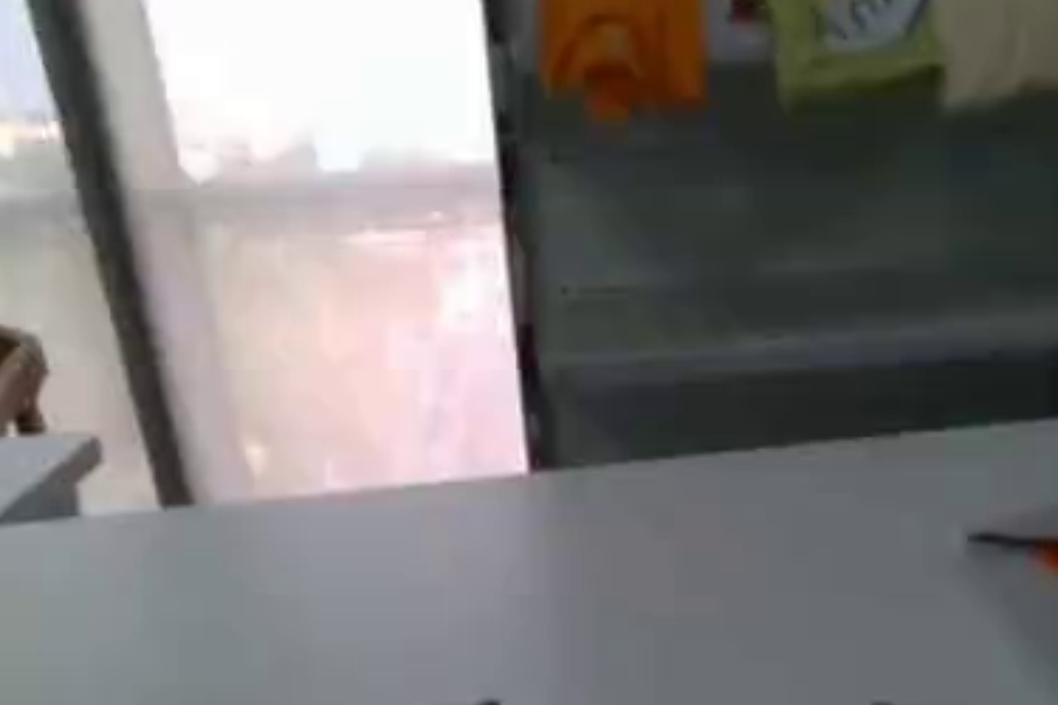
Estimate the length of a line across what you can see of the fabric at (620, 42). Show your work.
Actual size ≈ 17.8 cm
Edges: (543, 42), (703, 42)
Size in pixels = 703 - 543 = 160 px
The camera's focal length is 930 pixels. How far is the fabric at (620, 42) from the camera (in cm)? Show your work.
Distance from the camera = focal length × actual size / size in pixels = 930 × 17.8 / 160 = 103.5 cm
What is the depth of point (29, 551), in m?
0.550
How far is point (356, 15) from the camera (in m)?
1.507
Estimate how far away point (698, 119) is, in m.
1.421
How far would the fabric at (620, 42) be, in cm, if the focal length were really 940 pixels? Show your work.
Distance from the camera = focal length × actual size / size in pixels = 940 × 17.8 / 160 = 104.6 cm
